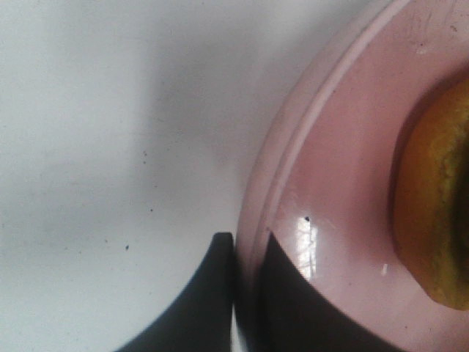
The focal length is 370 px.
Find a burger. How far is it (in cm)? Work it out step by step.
Location: (436, 213)
Edges: (430, 94), (430, 296)
Span in the image = 296 - 94 = 202 px
Real span: about 7.6 cm
Depth = focal length * real span / span in the image = 370 * 7.6 / 202 = 13.9 cm
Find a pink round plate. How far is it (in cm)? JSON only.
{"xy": [344, 184], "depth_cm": 13.5}
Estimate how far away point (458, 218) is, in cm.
13.1
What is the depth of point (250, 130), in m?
0.148
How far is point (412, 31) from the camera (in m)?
0.127
